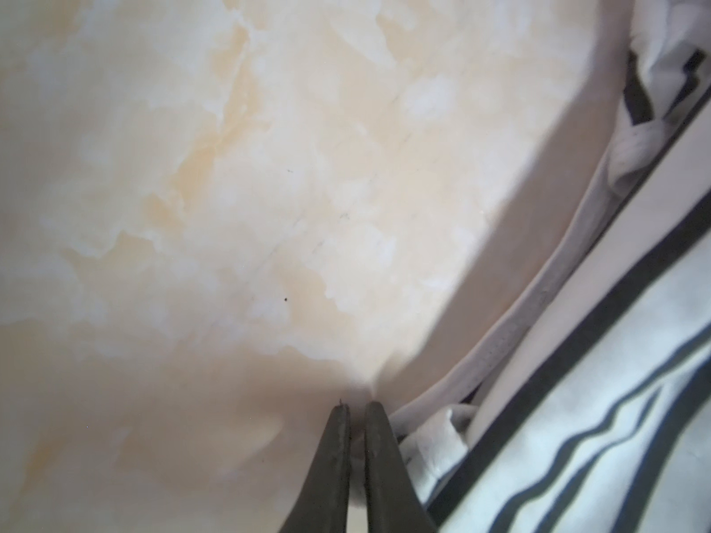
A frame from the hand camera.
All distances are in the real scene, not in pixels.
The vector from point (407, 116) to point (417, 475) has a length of 10.3 centimetres.
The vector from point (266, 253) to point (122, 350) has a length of 5.2 centimetres.
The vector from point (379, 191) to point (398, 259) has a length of 2.1 centimetres.
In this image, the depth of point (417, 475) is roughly 9.3 centimetres.
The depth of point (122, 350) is 9.2 centimetres.
